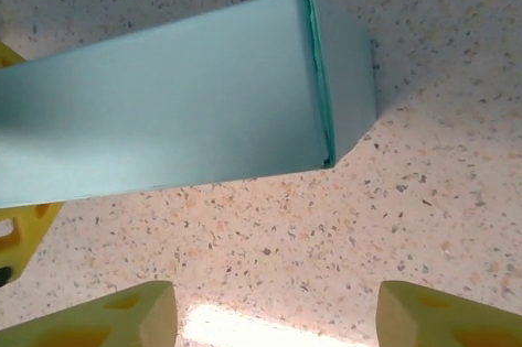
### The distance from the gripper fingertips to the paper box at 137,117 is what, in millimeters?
56 mm.

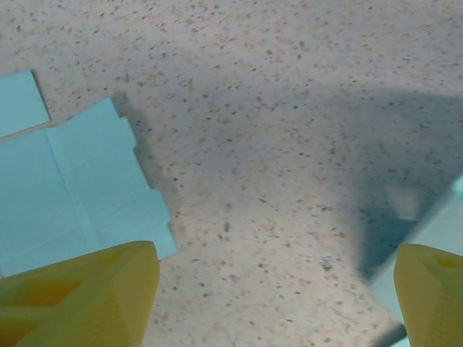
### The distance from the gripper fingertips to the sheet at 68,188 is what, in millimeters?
149 mm.

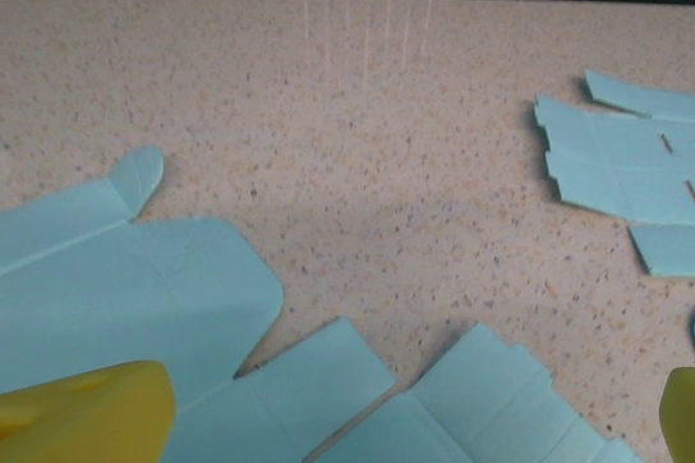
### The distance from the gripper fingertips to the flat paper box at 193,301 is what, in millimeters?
143 mm.

